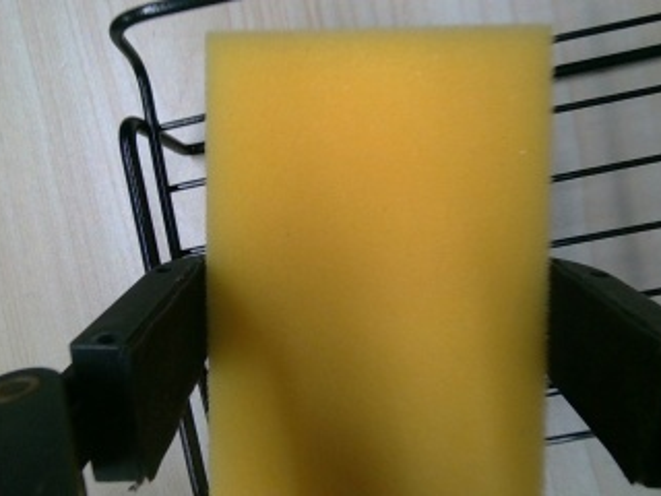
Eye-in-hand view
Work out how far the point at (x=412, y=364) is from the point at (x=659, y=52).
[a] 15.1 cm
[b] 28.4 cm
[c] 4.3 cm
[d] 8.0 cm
[a]
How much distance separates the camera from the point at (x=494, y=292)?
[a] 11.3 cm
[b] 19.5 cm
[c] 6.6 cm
[c]
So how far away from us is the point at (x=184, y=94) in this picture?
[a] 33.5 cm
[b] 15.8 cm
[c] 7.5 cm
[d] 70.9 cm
[b]
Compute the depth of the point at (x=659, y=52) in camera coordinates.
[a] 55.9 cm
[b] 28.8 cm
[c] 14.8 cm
[c]
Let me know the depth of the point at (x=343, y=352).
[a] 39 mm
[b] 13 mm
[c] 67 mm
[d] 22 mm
[c]
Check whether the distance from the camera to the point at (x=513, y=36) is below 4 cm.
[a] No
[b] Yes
[a]
